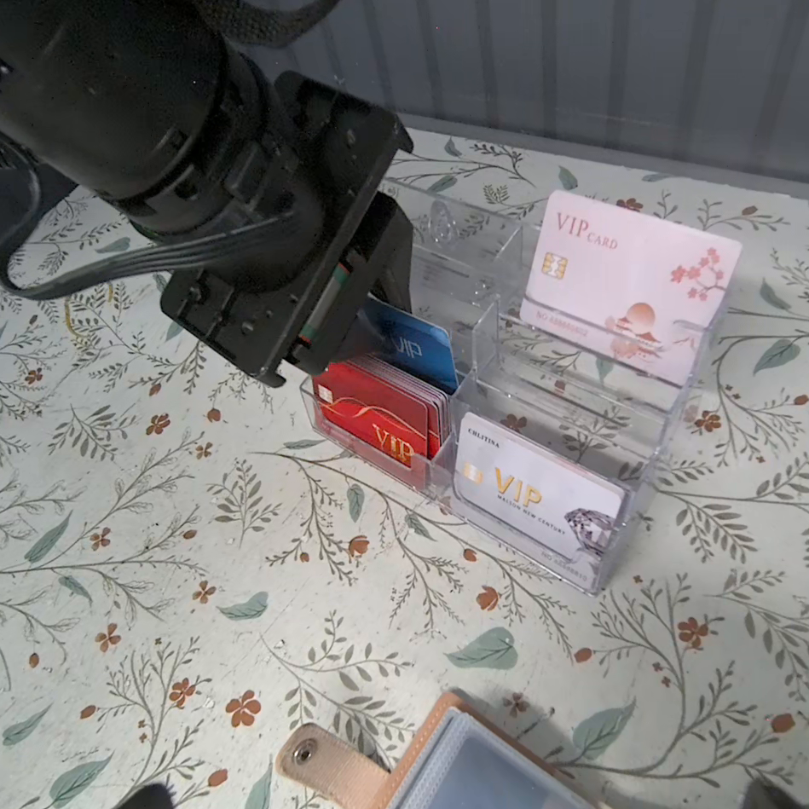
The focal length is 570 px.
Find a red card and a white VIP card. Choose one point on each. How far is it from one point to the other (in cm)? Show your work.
Red card: pixel (368, 408), depth: about 31.3 cm
White VIP card: pixel (522, 483), depth: about 27.5 cm
Offset across the image: about 8.8 cm
Depth offset = 31.3 - 27.5 = 3.8 cm
Distance = sqrt(offset across the image^2 + depth offset^2) = sqrt(8.8^2 + 3.8^2) = 9.6 cm
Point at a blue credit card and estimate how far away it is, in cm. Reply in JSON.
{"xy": [414, 348], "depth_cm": 29.0}
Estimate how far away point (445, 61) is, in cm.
50.1
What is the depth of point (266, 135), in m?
0.175
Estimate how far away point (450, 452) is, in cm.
30.0
